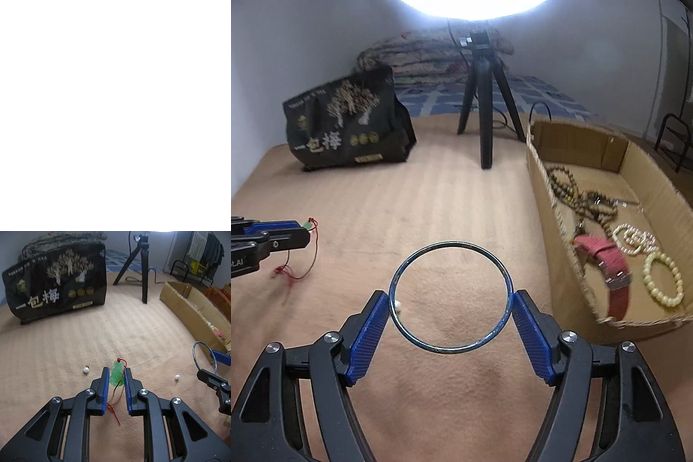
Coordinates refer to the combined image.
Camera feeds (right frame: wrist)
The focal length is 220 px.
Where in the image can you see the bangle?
(452, 298)

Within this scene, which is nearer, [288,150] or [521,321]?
[521,321]

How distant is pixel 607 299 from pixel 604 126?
1.817 feet

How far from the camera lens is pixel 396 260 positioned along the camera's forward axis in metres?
0.187

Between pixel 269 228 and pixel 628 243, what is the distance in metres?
0.341

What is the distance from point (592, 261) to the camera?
0.168 meters

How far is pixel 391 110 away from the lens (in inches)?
10.09

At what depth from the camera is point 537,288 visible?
0.534ft

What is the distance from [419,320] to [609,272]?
131 millimetres

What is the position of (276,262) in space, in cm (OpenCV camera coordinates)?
(-21.7, 3.6, 18.5)

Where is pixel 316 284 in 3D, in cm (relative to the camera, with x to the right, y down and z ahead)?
(-13.8, 5.0, 16.9)

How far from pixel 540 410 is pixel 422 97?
2.718 ft

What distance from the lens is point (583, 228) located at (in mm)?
195

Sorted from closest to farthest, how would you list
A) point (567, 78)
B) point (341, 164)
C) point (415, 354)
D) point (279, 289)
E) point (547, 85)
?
point (415, 354) < point (279, 289) < point (341, 164) < point (547, 85) < point (567, 78)

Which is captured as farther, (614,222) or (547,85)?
(547,85)

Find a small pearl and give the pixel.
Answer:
(398, 304)

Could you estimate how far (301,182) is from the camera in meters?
0.303

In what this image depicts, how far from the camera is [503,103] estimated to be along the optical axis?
573mm

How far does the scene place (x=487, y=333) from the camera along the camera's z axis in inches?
5.57
